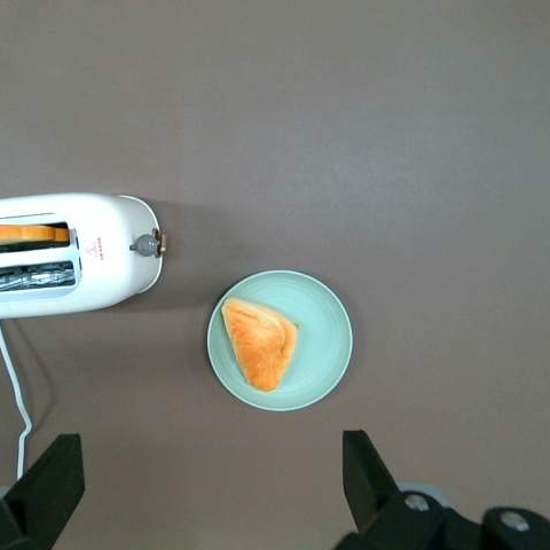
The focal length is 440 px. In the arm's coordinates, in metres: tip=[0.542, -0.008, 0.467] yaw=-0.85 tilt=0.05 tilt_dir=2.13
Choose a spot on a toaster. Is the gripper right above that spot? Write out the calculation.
Toaster: at (105, 258)
Going straight down, the gripper lands at: (255, 275)
Error right in the picture ≈ -0.153 m
Error up in the picture ≈ 0.037 m
Picture right, in the arm's axes = (cos(yaw), sin(yaw)) = (cos(-0.85), sin(-0.85)) = (0.660, -0.751)
Picture up, in the arm's axes = (-sin(yaw), cos(yaw)) = (0.751, 0.660)
Move = error right × picture right + error up × picture up = -0.153 × (0.660, -0.751) + 0.037 × (0.751, 0.660) = (-0.073, 0.139) m
Target = tip + move = (0.542, -0.008) + (-0.073, 0.139) = (0.469, 0.131) m
Length of the move = √((-0.073)² + 0.139²) = 0.157 m
Lined up (within 0.02 m)? 0.157 ≥ 0.02, so no
